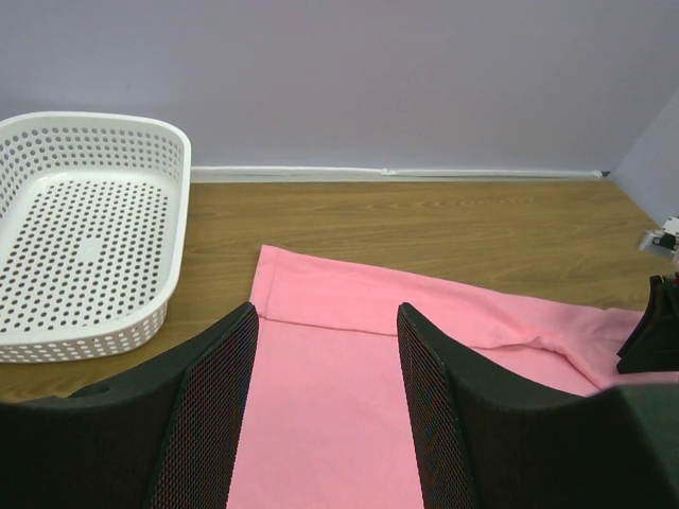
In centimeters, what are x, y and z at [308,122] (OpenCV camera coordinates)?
(-5.6, -22.2, 66.7)

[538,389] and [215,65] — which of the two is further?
[215,65]

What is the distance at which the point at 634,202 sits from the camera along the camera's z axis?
868mm

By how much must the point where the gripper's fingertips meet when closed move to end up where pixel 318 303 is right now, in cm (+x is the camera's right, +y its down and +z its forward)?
(-2.4, 3.9, 37.7)

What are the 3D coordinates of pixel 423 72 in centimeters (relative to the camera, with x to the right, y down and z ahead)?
(12.8, -29.6, 65.1)

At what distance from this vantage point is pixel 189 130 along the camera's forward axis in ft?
2.062

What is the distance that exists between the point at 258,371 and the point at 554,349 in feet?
1.275

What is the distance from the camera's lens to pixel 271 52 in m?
0.571

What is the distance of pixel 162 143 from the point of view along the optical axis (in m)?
0.585

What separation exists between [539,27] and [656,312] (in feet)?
1.498

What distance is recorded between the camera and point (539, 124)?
791mm

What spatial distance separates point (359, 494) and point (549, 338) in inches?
13.24

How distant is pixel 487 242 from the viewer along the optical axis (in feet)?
2.229

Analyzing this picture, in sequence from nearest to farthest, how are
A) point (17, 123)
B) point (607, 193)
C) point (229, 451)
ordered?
point (229, 451), point (17, 123), point (607, 193)

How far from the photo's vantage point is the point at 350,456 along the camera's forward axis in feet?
1.346

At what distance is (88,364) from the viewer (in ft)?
1.376

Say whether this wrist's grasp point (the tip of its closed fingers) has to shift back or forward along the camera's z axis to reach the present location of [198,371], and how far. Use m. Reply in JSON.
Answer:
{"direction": "back", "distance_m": 0.059}

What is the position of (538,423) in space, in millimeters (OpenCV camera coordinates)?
(21, 18, 45)

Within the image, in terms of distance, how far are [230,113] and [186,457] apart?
0.616 metres

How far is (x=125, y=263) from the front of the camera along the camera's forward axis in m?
0.508

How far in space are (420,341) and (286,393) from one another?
1.194 feet

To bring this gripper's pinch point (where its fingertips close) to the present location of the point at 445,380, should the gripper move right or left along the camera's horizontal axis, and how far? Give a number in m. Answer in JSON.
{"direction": "right", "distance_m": 0.026}

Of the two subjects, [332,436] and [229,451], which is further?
[332,436]

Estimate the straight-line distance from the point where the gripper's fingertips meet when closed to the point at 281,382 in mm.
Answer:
327

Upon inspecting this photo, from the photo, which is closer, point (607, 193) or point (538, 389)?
point (538, 389)

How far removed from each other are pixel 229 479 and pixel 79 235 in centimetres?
51.9

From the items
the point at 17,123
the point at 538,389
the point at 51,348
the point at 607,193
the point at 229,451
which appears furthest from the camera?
the point at 607,193
